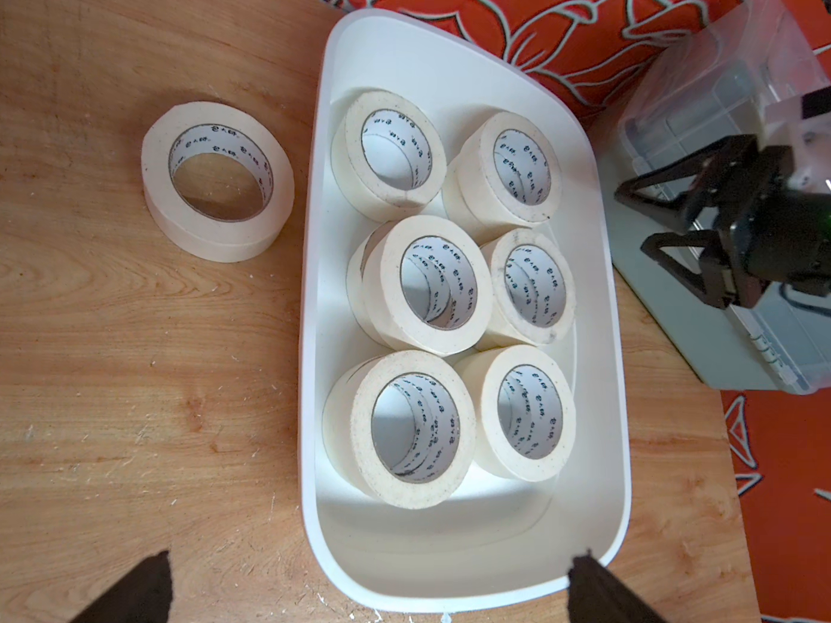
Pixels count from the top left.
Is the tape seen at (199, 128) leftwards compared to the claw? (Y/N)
Y

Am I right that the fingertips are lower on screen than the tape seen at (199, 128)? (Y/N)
Y

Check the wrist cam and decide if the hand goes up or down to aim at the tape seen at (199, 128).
up

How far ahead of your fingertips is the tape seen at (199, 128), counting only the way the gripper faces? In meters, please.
0.301m

